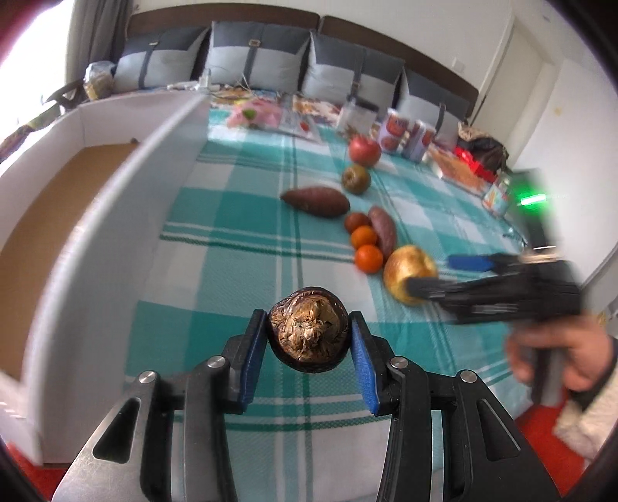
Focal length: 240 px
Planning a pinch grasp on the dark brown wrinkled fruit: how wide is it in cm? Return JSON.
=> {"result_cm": 4}
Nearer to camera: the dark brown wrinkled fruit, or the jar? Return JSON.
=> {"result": "dark brown wrinkled fruit"}
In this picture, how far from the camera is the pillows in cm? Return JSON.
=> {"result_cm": 88}
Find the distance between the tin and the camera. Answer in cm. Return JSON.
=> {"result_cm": 52}
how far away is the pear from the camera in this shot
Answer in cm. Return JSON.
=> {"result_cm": 22}
